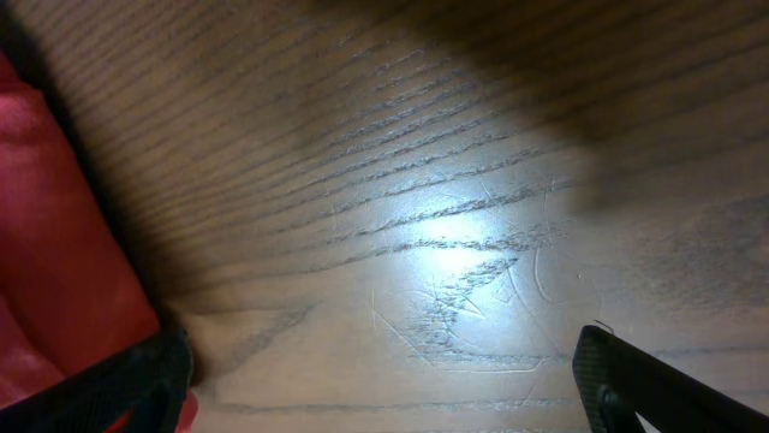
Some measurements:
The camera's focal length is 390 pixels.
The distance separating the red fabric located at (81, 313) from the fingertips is 12.9 cm.
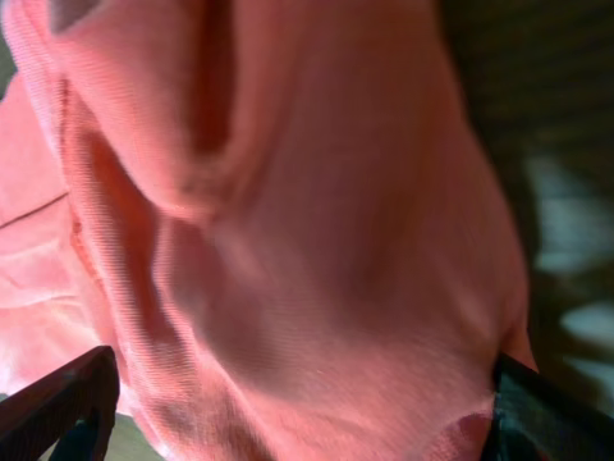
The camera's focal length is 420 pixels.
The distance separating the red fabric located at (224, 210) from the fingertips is 4.2 cm.
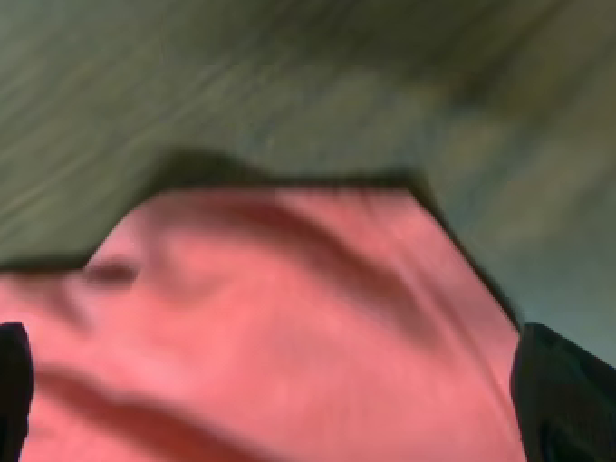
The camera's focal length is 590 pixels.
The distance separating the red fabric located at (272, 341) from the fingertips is 9.8 cm.
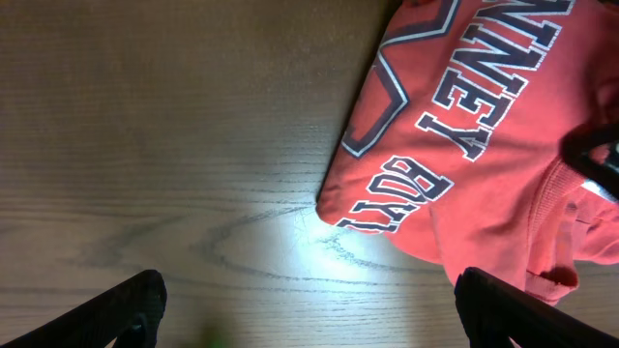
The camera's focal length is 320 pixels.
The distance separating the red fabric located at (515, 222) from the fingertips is 17.5 cm.
